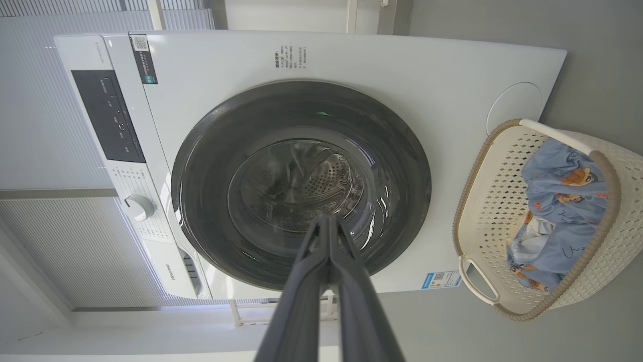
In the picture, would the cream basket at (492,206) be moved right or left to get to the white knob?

left

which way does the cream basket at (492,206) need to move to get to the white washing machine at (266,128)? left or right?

left

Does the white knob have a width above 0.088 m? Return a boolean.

False

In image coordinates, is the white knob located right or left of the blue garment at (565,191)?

left

